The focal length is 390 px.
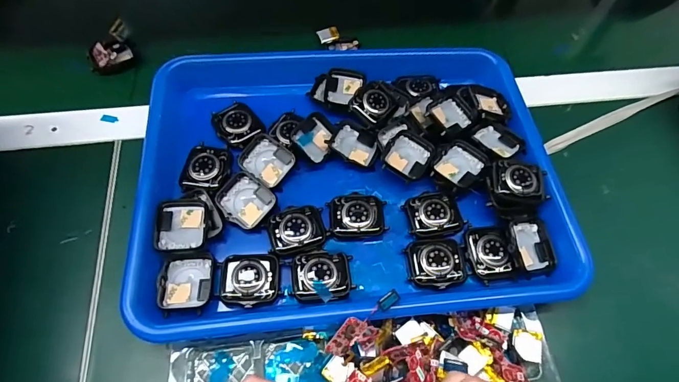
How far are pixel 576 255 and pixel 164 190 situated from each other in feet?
1.050

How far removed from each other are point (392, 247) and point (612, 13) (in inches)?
36.20

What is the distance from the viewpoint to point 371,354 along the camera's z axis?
268 millimetres

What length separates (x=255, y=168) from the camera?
331 mm

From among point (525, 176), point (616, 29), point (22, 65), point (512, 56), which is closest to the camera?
point (525, 176)

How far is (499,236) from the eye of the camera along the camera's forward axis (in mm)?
303

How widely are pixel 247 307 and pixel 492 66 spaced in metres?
0.317

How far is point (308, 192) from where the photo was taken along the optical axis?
0.326 metres

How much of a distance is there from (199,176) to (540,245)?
0.279m

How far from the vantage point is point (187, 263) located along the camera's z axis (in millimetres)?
290

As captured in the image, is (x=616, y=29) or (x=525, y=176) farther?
(x=616, y=29)

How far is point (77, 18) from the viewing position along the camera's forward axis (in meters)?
1.451

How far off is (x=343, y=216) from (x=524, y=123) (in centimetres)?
18.5

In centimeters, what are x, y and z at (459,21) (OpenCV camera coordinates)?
(63.6, -90.2, 207.0)

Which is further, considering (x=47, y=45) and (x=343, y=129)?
(x=47, y=45)

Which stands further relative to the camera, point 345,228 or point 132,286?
point 345,228

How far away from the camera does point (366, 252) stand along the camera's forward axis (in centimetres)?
30.4

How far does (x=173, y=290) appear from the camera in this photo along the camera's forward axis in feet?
0.911

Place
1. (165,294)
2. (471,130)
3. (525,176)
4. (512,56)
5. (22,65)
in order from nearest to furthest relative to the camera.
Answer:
(165,294), (525,176), (471,130), (512,56), (22,65)

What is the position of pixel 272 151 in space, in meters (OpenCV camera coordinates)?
(-0.057, -0.034, 0.333)

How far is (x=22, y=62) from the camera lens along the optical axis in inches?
54.85

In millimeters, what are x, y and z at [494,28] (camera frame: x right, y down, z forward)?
(434, -455, 1094)

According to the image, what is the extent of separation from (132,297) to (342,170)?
0.595 feet
